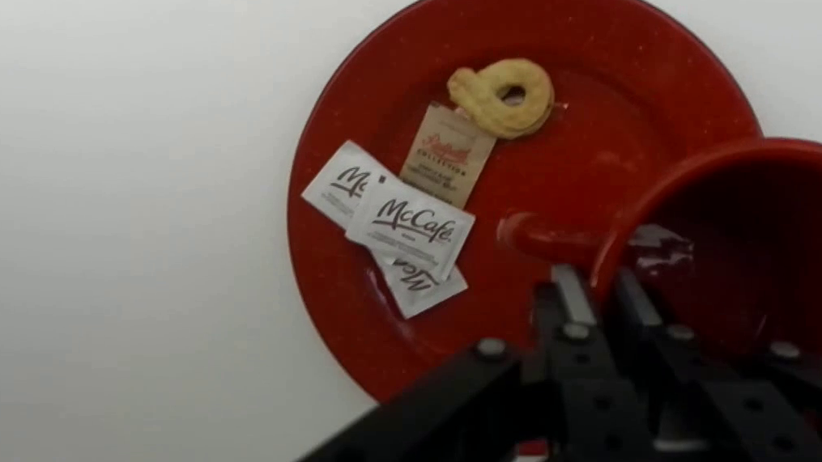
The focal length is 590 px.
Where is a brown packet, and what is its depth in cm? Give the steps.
Location: (449, 153)
Endpoints: (428, 193), (465, 117)
Apparent size = sqrt((465 - 428)**2 + (193 - 117)**2) = 85 px
True size ~ 4.7 cm
Depth = focal length * true size / apparent size = 590 * 4.7 / 85 = 32.6 cm
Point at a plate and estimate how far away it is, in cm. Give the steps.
Location: (651, 103)
Endpoints: (310, 315), (651, 6)
Apparent size = sqrt((651 - 310)**2 + (315 - 6)**2) = 460 px
True size ~ 24.6 cm
Depth = focal length * true size / apparent size = 590 * 24.6 / 460 = 31.6 cm
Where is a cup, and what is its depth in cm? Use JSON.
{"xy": [777, 240], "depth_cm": 20.0}
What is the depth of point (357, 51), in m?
0.315
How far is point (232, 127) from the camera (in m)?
0.346
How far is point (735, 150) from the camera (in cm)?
14.8
